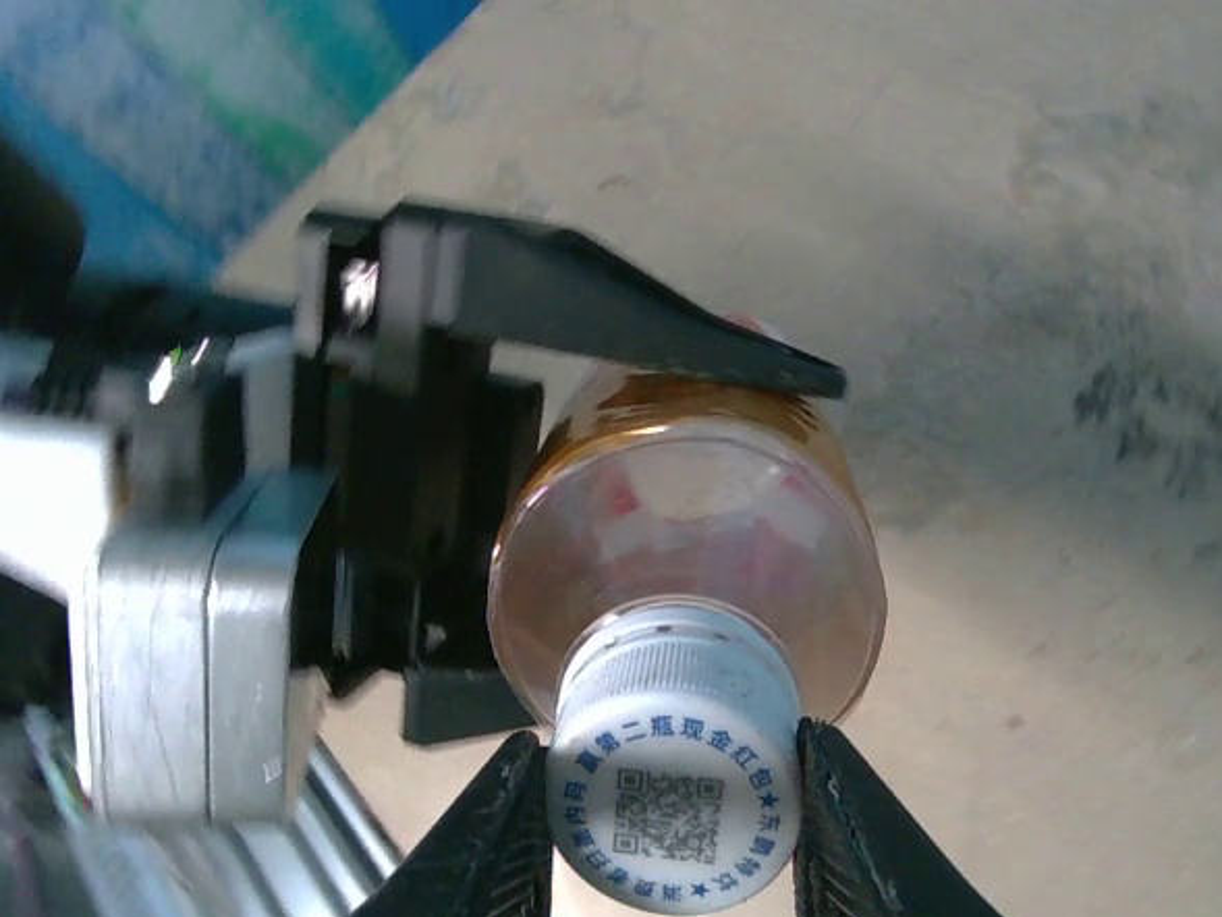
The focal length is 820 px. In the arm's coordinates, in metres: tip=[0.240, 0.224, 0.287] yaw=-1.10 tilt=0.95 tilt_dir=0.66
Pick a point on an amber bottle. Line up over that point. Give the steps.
Amber bottle: pixel (696, 530)
Spot straight below the gripper: (676, 770)
Offset right in the picture ≈ -0.002 m
Offset up in the picture ≈ 0.039 m
Picture right, in the arm's axes = (cos(yaw), sin(yaw)) = (cos(-1.10), sin(-1.10)) = (0.454, -0.891)
Picture up, in the arm's axes = (-sin(yaw), cos(yaw)) = (0.891, 0.454)
Move = offset right × picture right + offset up × picture up = -0.002 × (0.454, -0.891) + 0.039 × (0.891, 0.454) = (0.034, 0.019) m
Goal = tip + move = (0.240, 0.224) + (0.034, 0.019) = (0.274, 0.243) m
Distance to move = √(0.034² + 0.019²) = 0.039 m
Lined up to begin with (within 0.02 m)? 0.039 ≥ 0.02, so no
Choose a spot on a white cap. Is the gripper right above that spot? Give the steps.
White cap: pixel (675, 816)
Spot straight below the gripper: (676, 770)
Offset right in the picture ≈ 0.002 m
Offset up in the picture ≈ -0.005 m
Picture right, in the arm's axes = (cos(yaw), sin(yaw)) = (cos(-1.10), sin(-1.10)) = (0.454, -0.891)
Picture up, in the arm's axes = (-sin(yaw), cos(yaw)) = (0.891, 0.454)
Move = offset right × picture right + offset up × picture up = 0.002 × (0.454, -0.891) + (-0.005) × (0.891, 0.454) = (-0.004, -0.004) m
Goal = tip + move = (0.240, 0.224) + (-0.004, -0.004) = (0.236, 0.220) m
Distance to move = √((-0.004)² + (-0.004)²) = 0.006 m
Lined up (within 0.02 m)? 0.006 < 0.02, so yes
